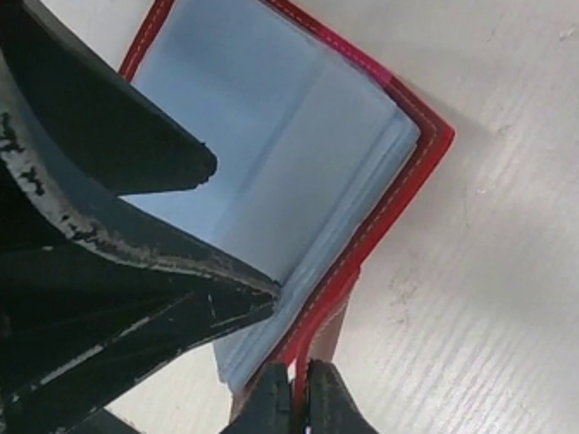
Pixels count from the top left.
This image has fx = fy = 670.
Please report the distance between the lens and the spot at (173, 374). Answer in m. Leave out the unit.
0.271
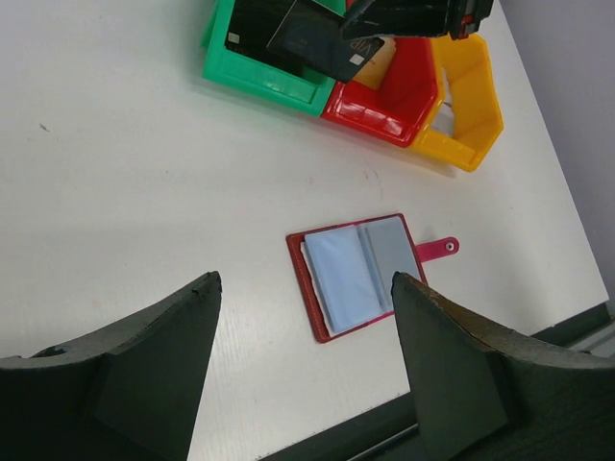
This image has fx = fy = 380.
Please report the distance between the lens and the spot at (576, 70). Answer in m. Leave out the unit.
0.716
